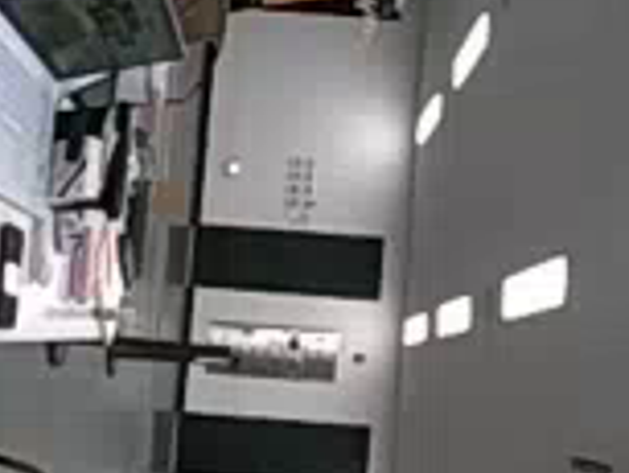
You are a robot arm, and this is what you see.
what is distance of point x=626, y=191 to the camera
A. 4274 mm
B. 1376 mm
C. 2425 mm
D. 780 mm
A
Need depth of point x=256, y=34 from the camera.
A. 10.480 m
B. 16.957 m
A
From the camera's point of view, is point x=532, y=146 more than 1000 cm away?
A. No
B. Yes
A
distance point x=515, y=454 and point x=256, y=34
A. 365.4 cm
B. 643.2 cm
B
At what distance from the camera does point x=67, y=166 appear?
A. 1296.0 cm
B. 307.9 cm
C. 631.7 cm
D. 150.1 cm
D
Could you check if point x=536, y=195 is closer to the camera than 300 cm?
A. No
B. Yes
A
